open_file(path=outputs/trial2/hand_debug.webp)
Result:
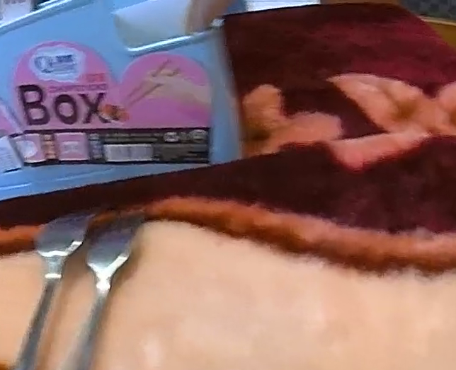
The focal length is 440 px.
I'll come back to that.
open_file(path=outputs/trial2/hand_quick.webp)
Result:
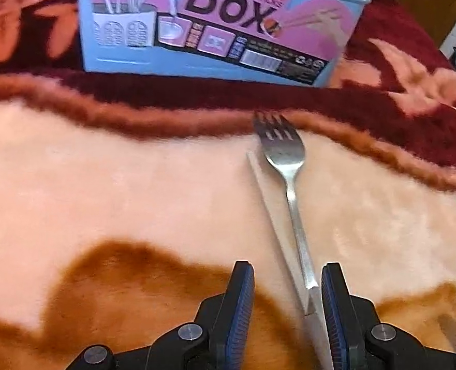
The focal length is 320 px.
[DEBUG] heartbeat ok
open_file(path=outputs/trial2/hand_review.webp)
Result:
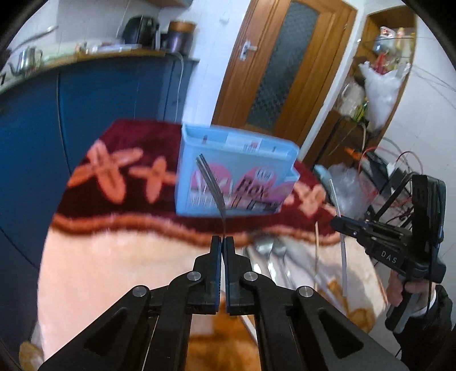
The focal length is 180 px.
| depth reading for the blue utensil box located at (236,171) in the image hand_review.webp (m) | 0.220 |
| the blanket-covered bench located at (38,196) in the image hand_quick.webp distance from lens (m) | 0.143 |
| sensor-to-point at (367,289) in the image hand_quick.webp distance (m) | 0.140 |
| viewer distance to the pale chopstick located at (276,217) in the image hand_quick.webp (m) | 0.155 |
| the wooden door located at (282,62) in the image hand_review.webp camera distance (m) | 1.043 |
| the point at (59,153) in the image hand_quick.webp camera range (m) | 0.158 |
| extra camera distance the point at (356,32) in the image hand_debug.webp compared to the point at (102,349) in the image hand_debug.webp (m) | 0.237 |
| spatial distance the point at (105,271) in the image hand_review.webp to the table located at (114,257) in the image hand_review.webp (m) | 0.022 |
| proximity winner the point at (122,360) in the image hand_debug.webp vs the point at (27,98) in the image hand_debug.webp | point at (122,360) in the image hand_debug.webp |
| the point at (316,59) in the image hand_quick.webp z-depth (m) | 0.204 |
